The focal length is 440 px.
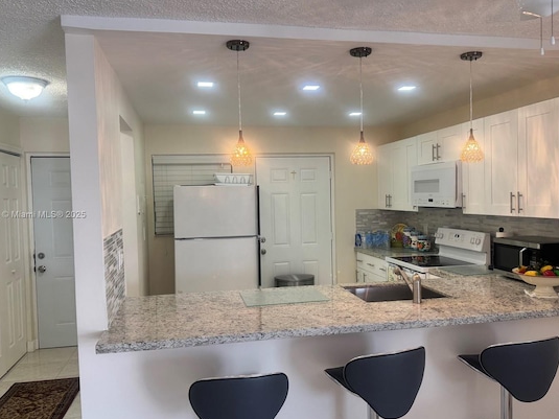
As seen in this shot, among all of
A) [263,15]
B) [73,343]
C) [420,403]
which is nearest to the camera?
[263,15]

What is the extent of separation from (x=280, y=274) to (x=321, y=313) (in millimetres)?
2672

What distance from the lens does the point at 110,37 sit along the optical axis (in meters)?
2.10

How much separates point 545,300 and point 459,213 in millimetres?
1825

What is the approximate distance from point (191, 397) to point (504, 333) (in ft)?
5.71

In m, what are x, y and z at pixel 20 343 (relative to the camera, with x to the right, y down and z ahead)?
(-2.45, 1.26, 4.14)

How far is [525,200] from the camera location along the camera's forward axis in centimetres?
290

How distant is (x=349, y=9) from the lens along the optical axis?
6.44 feet

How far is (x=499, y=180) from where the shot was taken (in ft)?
10.3

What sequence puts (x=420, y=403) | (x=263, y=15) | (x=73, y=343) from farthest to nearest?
(x=73, y=343)
(x=420, y=403)
(x=263, y=15)

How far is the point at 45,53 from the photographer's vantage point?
2.38m

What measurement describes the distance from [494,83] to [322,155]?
7.03 feet

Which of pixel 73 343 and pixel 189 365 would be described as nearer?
pixel 189 365

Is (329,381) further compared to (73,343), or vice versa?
(73,343)

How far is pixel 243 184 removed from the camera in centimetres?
430

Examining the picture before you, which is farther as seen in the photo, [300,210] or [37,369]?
[300,210]

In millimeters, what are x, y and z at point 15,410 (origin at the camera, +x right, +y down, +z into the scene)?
(-1893, 1438, 3132)

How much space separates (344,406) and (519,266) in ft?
4.84

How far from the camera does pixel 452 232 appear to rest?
402 cm

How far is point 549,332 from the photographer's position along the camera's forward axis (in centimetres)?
246

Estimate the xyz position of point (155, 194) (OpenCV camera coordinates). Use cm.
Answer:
(-131, -15, 460)

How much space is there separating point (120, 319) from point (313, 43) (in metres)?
1.72

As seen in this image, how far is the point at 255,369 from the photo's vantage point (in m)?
2.22
